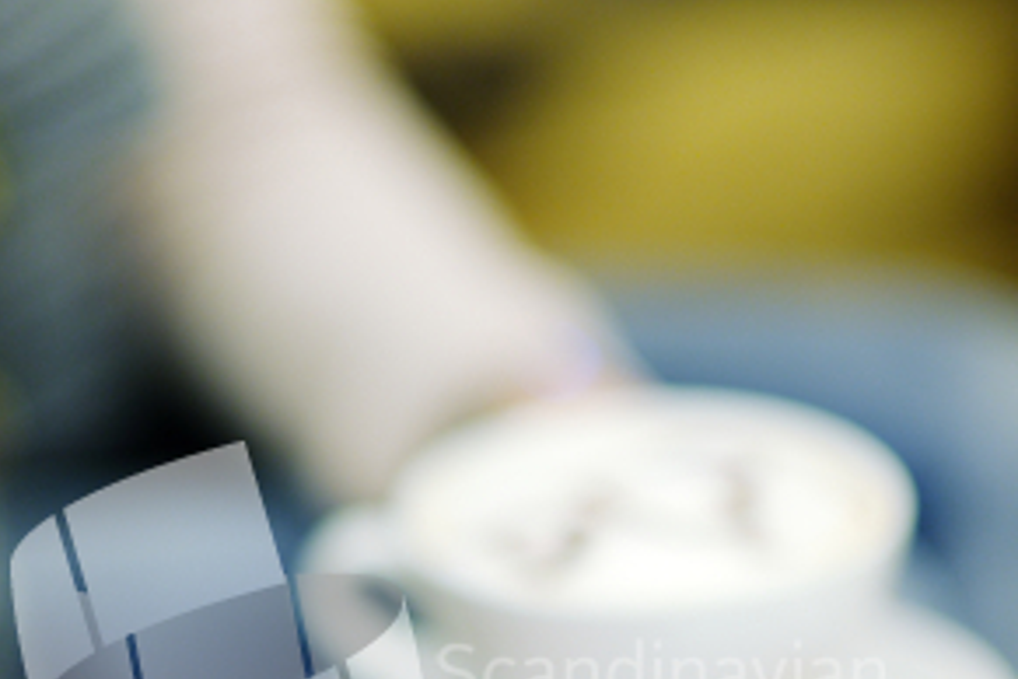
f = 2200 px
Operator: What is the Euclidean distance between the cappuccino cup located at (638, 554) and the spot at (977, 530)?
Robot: Approx. 20.0 centimeters
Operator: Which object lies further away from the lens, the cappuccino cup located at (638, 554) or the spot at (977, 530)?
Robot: The spot at (977, 530)
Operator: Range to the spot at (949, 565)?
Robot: Approx. 66.5 centimeters
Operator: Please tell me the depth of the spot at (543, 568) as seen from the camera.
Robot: Approx. 51.0 centimeters
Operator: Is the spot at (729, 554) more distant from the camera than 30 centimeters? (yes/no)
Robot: Yes
